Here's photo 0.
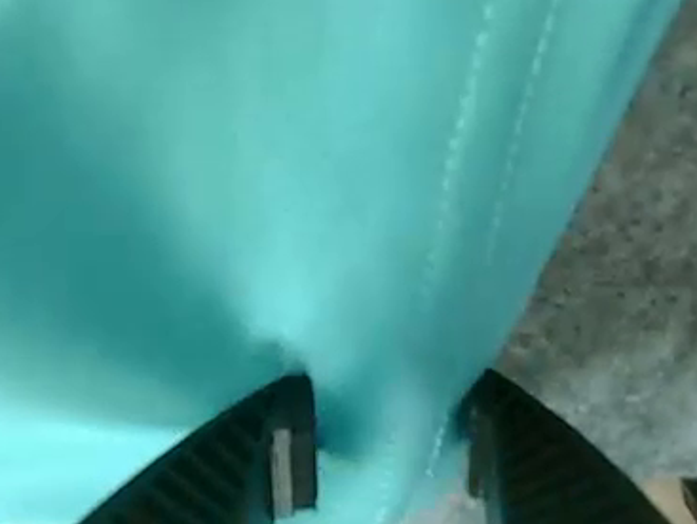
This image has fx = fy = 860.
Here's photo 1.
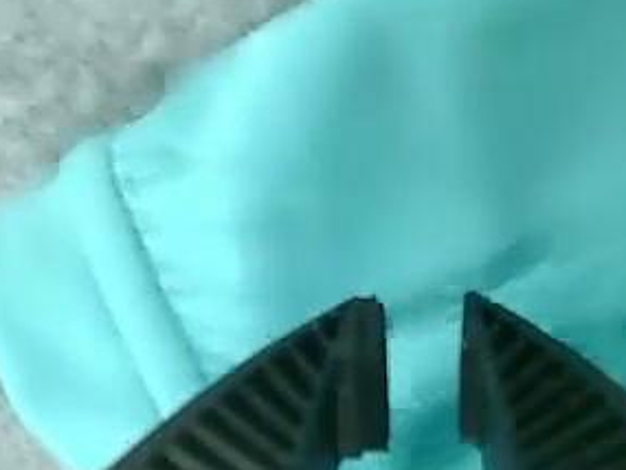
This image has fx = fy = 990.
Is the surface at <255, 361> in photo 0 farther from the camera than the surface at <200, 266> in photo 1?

no

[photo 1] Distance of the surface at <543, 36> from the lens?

roughly 0.145 m

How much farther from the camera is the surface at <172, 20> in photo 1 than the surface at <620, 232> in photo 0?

0.058 m

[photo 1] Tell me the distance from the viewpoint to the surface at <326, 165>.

roughly 0.146 m

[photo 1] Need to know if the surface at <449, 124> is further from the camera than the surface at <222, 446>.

yes

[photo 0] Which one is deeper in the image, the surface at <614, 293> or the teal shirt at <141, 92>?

the surface at <614, 293>

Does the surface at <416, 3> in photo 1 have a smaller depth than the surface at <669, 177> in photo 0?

no

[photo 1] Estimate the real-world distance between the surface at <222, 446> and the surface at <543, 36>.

roughly 0.079 m

